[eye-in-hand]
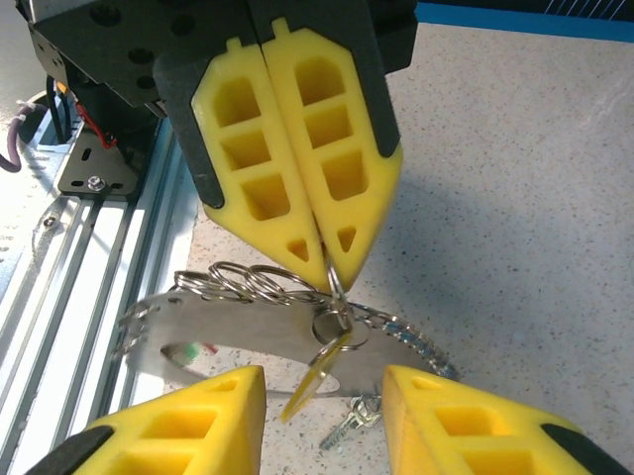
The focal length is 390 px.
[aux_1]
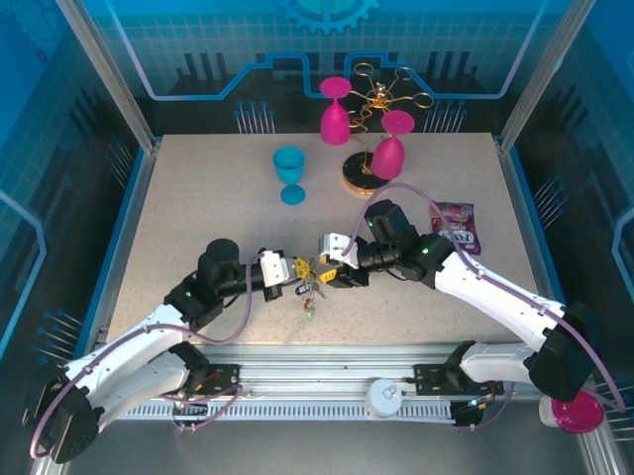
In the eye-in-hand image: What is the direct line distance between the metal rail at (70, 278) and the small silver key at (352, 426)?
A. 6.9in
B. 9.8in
B
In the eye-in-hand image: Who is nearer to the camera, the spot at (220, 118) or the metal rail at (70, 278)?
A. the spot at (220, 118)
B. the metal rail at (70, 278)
A
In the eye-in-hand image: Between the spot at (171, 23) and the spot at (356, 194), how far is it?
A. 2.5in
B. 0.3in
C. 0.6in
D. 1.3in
A
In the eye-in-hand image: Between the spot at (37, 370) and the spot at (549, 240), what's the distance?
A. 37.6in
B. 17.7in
B
